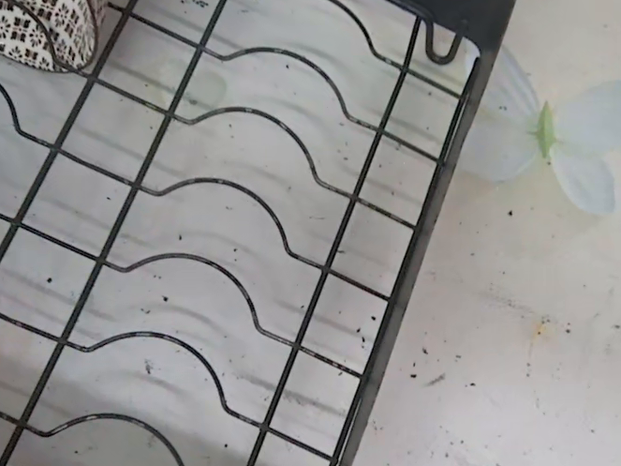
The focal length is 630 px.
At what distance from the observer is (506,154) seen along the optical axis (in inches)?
13.27

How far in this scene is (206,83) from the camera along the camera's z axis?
310mm

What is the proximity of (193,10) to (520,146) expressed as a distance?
0.574 ft

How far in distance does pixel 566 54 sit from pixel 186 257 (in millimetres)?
236

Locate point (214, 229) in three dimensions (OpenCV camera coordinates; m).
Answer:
(-0.042, 0.001, 0.290)

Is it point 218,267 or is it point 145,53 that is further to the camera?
point 145,53

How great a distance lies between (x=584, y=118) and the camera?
0.349 m

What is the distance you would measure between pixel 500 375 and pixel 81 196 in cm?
20.9

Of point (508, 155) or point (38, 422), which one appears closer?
point (38, 422)

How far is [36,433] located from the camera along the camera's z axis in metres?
0.261

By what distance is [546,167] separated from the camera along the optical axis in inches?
13.25

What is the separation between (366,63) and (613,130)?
14.4cm

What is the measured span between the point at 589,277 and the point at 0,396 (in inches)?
11.15

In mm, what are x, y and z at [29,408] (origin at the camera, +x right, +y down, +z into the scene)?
(-117, 71, 269)

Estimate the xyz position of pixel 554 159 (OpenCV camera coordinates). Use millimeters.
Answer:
(132, -34, 338)

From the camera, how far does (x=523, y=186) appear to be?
1.087ft

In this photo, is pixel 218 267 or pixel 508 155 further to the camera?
pixel 508 155

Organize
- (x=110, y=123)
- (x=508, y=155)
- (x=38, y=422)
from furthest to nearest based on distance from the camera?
(x=508, y=155)
(x=110, y=123)
(x=38, y=422)

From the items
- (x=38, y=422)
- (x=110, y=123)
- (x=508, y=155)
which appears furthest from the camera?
(x=508, y=155)

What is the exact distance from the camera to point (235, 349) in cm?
28.5

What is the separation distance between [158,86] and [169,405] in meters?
0.135

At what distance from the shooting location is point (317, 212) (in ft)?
0.970

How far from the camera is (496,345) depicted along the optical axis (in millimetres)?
299
